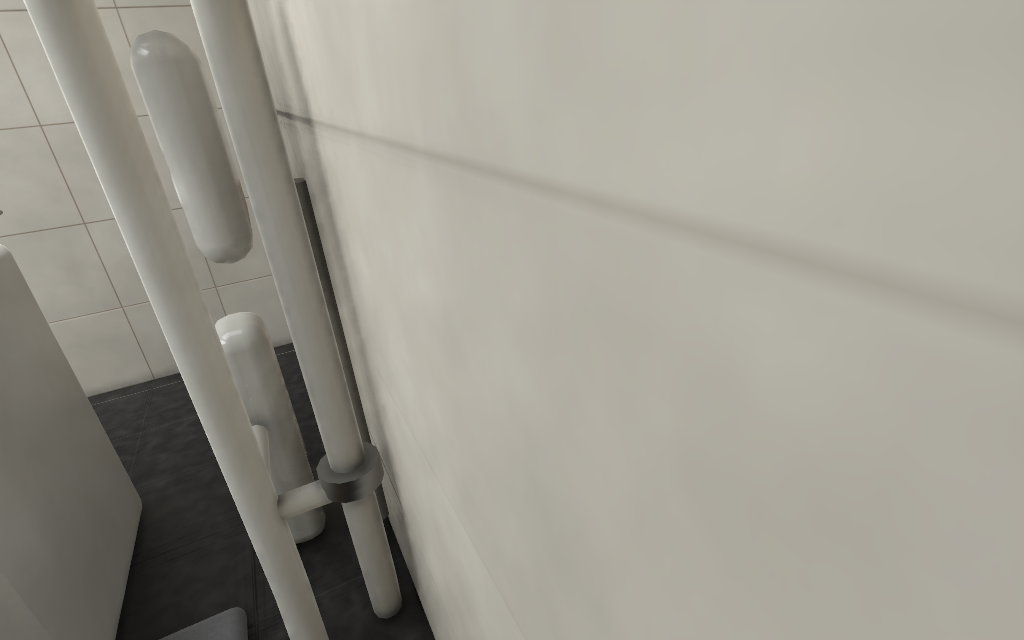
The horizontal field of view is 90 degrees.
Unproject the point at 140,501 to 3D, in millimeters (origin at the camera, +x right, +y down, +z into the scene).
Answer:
(-937, 458, 1299)

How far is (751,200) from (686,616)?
124mm

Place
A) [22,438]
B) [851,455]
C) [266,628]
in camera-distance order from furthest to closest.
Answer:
[266,628] > [22,438] > [851,455]

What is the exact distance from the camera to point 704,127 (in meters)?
0.10

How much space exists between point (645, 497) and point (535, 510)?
0.11m

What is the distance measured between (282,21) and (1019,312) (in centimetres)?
71.3

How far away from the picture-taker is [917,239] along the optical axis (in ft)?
0.24

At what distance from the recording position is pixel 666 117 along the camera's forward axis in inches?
4.25

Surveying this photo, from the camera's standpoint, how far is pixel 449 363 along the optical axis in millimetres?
324

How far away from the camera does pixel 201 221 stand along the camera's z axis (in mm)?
738

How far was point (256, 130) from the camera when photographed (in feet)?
1.94

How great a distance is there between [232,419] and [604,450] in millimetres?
675

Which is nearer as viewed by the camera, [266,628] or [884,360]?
[884,360]

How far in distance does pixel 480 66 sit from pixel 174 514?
151.6cm

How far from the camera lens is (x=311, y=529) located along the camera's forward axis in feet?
3.79

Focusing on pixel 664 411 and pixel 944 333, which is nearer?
pixel 944 333

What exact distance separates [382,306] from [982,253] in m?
0.47

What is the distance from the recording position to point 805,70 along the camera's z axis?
0.08 meters

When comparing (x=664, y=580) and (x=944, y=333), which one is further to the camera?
(x=664, y=580)

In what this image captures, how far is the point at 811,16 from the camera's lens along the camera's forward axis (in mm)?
77

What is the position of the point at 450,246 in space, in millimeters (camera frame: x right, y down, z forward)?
(-31, -37, 260)

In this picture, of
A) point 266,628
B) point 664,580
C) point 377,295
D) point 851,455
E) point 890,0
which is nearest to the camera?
point 890,0

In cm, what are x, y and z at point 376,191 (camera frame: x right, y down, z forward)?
(-10.1, -9.5, 38.3)
